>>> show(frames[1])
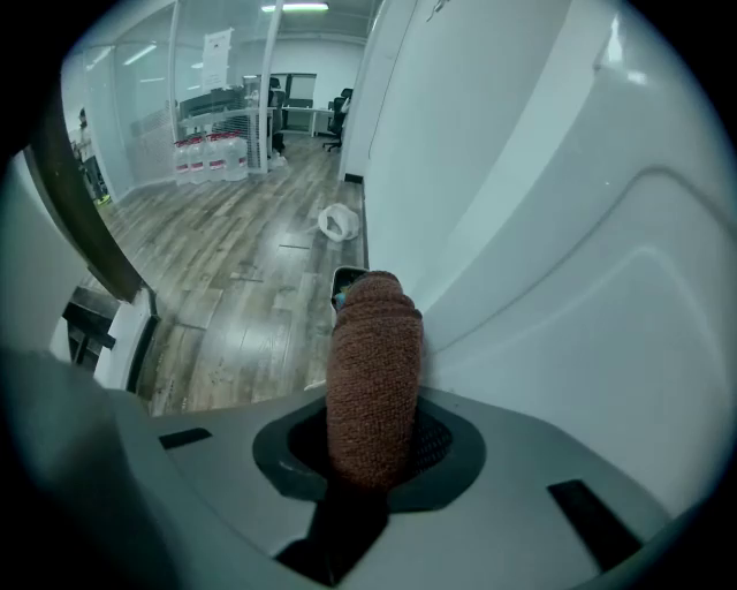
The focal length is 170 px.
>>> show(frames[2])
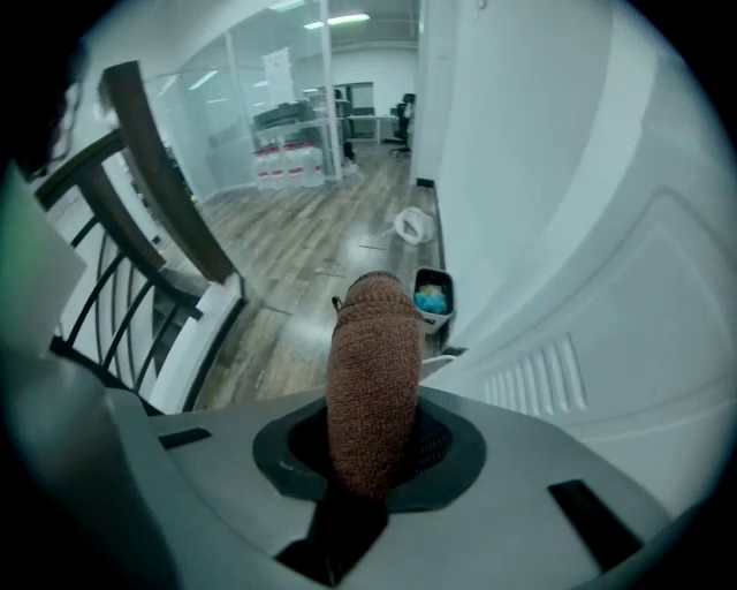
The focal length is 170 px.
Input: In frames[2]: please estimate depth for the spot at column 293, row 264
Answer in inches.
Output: 41.7 inches
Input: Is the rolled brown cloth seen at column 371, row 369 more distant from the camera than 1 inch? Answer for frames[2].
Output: yes
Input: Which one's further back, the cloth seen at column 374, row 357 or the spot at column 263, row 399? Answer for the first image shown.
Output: the spot at column 263, row 399
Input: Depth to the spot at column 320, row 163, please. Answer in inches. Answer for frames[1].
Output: 81.8 inches
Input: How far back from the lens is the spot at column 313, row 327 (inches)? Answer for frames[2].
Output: 31.8 inches
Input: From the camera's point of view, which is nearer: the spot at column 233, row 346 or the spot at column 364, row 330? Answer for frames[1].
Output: the spot at column 364, row 330
